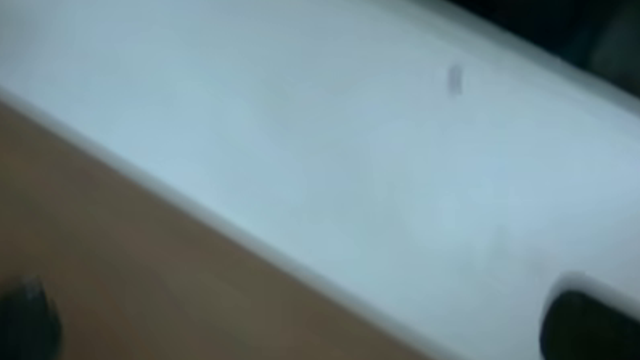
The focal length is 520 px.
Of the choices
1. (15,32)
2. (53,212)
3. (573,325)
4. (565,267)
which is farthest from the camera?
(15,32)

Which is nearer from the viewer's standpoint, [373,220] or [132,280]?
[132,280]

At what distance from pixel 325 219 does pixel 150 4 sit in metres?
0.366

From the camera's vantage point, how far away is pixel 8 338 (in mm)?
81

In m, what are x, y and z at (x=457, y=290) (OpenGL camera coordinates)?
(0.179, -0.143, -0.698)

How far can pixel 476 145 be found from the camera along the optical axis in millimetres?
624

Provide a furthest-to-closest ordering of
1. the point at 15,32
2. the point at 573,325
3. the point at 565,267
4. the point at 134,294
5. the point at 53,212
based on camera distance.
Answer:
1. the point at 15,32
2. the point at 565,267
3. the point at 53,212
4. the point at 134,294
5. the point at 573,325

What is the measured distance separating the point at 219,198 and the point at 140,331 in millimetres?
248

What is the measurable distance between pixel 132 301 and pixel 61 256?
3.69 inches

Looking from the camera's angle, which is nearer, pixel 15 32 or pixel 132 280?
pixel 132 280

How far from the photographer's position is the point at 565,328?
94 millimetres

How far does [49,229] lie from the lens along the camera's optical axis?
1.913 ft

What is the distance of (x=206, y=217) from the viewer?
0.736 m

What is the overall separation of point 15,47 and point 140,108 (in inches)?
8.60

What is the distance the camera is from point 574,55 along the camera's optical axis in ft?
1.910

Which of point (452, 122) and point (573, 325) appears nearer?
point (573, 325)

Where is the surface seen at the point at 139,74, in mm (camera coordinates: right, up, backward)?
(-249, 145, -700)

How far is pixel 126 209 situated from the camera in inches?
26.46

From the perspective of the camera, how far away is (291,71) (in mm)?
646

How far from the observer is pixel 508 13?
0.585 m

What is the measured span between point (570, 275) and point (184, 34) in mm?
570

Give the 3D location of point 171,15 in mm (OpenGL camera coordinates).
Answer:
(-193, 214, -658)

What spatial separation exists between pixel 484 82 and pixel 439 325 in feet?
1.091
